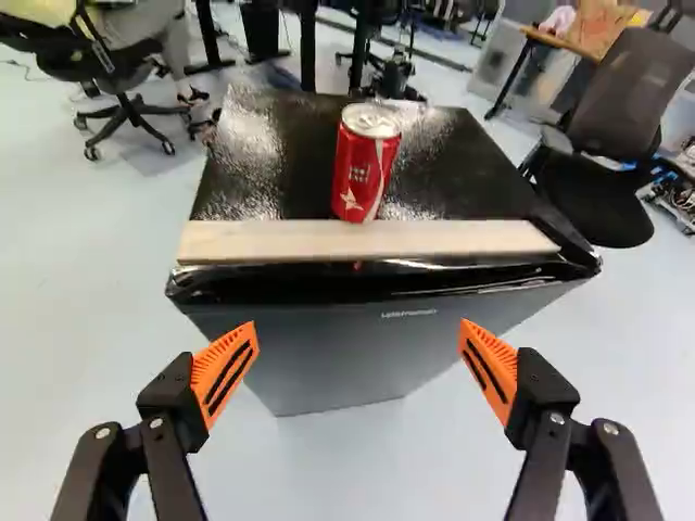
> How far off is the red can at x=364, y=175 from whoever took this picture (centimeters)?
24.5 centimeters
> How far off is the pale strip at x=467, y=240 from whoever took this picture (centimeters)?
31.1 centimeters
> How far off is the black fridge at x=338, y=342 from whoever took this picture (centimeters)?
35.7 centimeters
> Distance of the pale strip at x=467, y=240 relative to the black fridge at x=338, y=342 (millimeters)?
213 millimeters
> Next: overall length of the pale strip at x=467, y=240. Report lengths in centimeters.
42.0 centimeters
